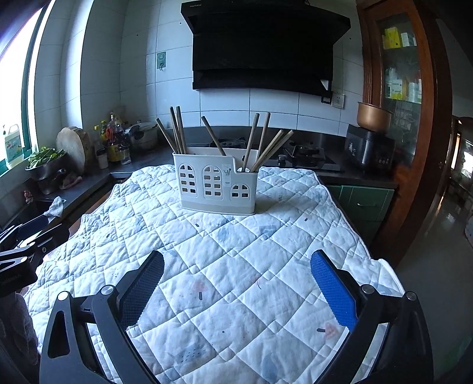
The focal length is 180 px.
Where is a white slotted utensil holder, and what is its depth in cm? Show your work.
Location: (210, 184)
Opposite edges: (176, 179), (256, 182)
Apparent size = sqrt((256 - 176)^2 + (182 - 179)^2) = 80 px
Actual size: about 18.5 cm
Depth = focal length * actual size / apparent size = 180 * 18.5 / 80 = 41.6 cm
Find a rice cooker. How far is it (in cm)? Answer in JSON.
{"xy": [142, 133], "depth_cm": 95.0}
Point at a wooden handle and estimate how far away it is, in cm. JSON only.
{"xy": [207, 125], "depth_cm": 32.7}
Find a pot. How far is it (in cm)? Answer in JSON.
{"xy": [372, 118], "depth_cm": 67.6}
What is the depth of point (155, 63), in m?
0.91
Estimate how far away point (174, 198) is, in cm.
48.9
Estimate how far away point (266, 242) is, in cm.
34.8
